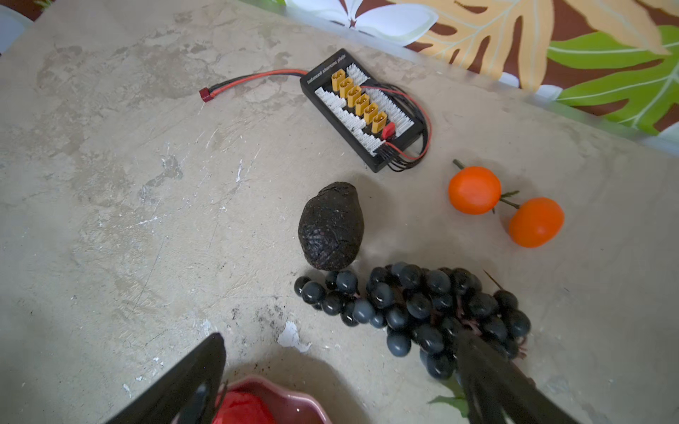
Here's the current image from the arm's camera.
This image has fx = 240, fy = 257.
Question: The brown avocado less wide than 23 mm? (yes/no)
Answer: no

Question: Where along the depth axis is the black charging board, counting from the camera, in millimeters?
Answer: 262 mm

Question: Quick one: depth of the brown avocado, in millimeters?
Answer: 191 mm

